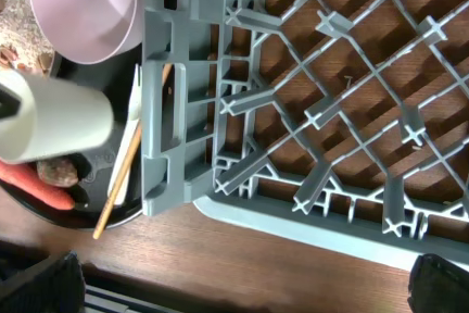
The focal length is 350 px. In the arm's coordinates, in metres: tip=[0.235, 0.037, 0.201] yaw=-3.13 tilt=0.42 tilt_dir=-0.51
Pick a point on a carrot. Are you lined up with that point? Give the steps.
Carrot: pixel (15, 174)
Going straight down, the gripper lands at: (343, 132)
Gap right in the picture: about -0.371 m
Gap up in the picture: about -0.076 m
Picture right, in the arm's axes = (cos(yaw), sin(yaw)) = (cos(-3.13), sin(-3.13)) = (-1.000, -0.012)
Picture up, in the arm's axes = (-sin(yaw), cos(yaw)) = (0.012, -1.000)
Move = gap right * picture right + gap up * picture up = -0.371 * (-1.000, -0.012) + (-0.076) * (0.012, -1.000) = (0.370, 0.080) m
Target = tip + move = (0.235, 0.037) + (0.370, 0.080) = (0.605, 0.117) m
Length of the move = sqrt(0.370^2 + 0.080^2) = 0.379 m
Lined up (within 0.02 m)? 0.379 >= 0.02, so no
